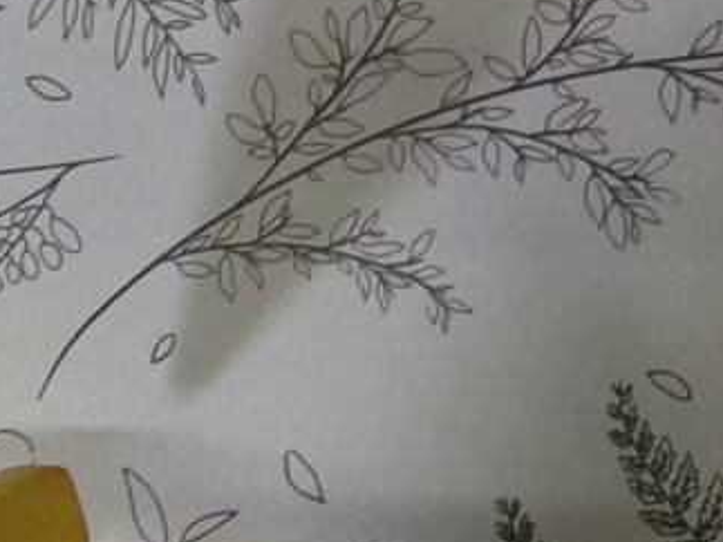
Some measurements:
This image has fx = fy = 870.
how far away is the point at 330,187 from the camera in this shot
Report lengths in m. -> 0.101
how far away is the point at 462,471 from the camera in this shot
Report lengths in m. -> 0.100
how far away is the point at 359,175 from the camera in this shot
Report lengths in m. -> 0.100
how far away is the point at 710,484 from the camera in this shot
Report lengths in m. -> 0.093
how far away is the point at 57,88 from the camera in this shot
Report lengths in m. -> 0.109
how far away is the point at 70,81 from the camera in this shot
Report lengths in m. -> 0.108
